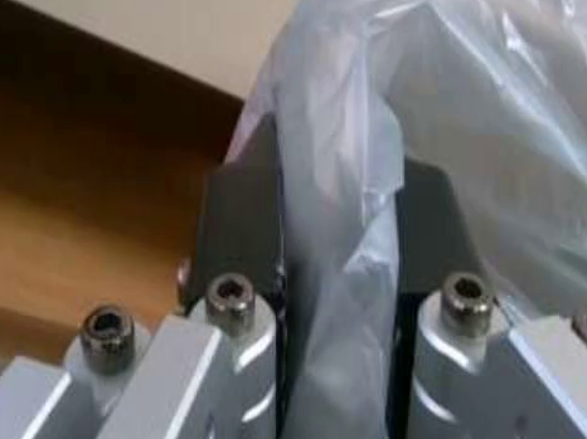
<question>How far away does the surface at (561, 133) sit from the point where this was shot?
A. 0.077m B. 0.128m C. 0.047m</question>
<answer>B.</answer>
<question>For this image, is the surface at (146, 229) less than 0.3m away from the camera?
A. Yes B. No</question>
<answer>B.</answer>
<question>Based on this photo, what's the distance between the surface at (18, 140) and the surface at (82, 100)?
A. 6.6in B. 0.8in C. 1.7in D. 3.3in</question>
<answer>D.</answer>
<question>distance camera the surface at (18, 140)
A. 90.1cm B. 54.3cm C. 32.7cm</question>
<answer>B.</answer>
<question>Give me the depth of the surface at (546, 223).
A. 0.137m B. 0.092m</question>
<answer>A.</answer>
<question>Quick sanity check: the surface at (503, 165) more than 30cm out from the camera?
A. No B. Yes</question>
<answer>A.</answer>
